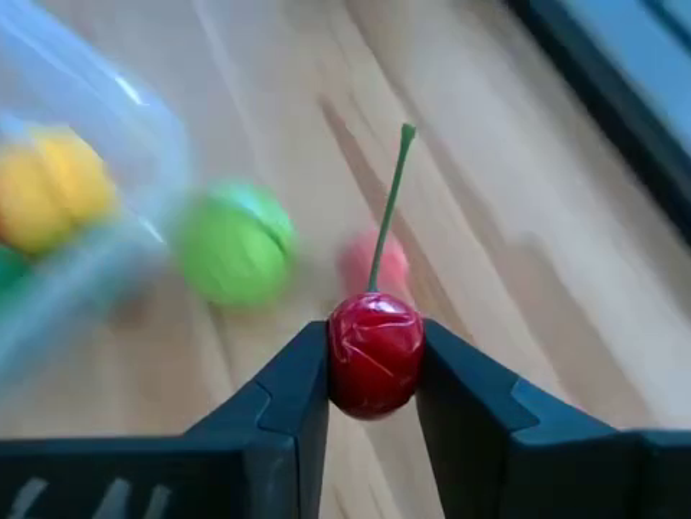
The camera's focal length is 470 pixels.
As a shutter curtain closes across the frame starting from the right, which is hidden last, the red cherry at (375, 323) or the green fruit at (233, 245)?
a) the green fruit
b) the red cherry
a)
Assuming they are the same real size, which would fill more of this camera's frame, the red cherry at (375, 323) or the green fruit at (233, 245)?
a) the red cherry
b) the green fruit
a)
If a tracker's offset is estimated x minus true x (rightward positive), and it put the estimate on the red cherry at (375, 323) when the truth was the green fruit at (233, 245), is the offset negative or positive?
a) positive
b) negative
a)
